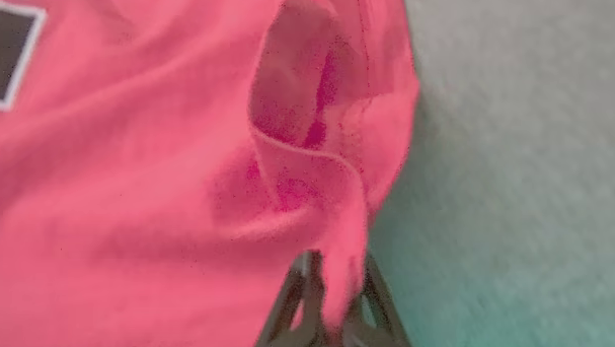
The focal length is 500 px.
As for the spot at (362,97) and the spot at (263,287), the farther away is the spot at (362,97).
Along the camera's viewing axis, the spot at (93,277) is 0.123 metres out.
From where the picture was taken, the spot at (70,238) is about 0.129 metres away.
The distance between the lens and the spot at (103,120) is 0.151 metres.
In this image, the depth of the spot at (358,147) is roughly 0.126 metres.
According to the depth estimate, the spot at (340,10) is 0.166 metres from the camera.
